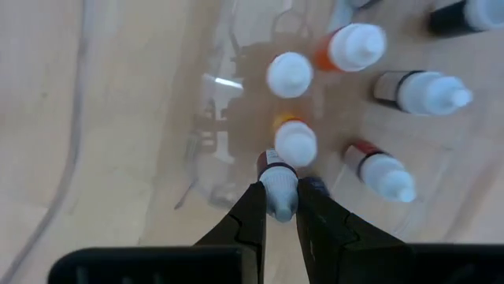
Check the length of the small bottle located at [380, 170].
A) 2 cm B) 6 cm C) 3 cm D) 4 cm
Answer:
D
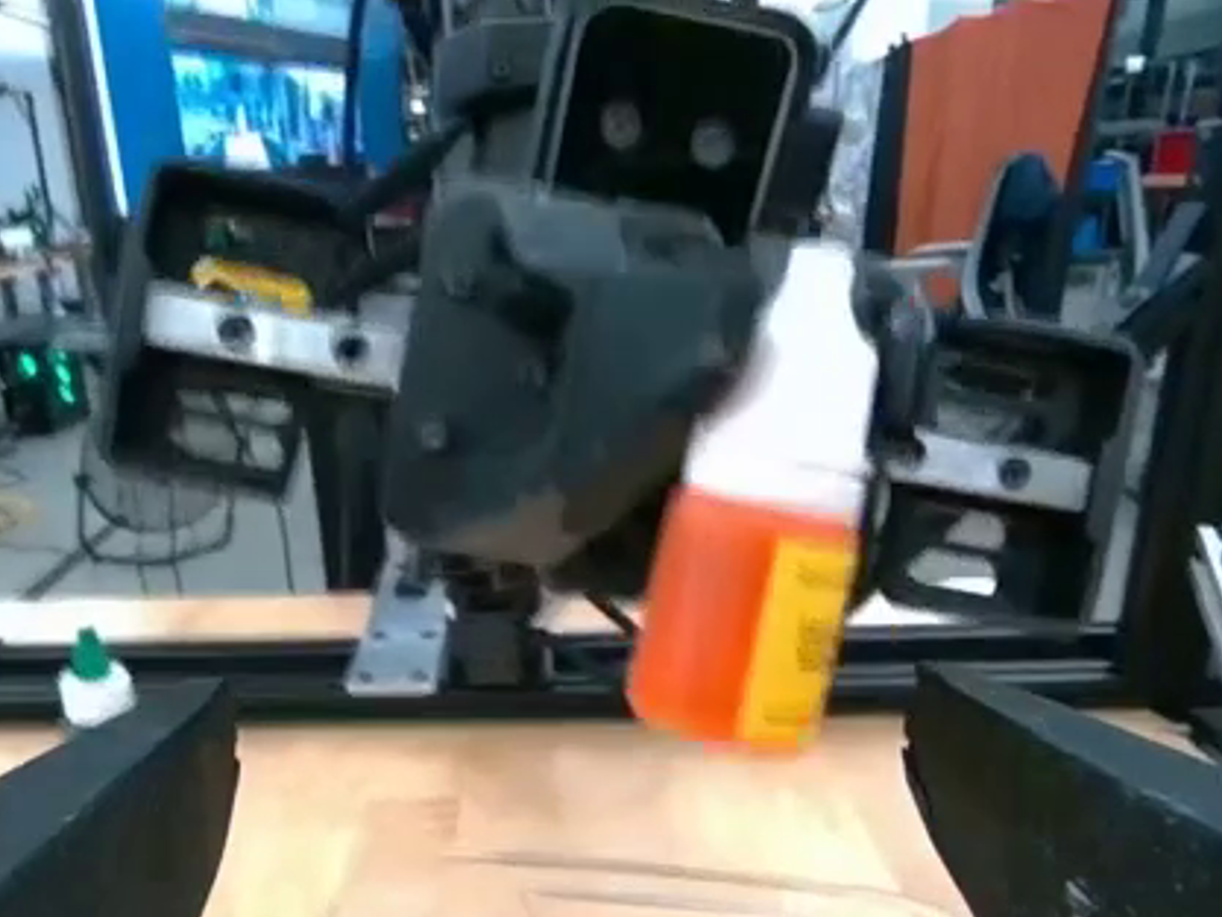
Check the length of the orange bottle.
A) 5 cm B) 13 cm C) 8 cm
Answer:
A
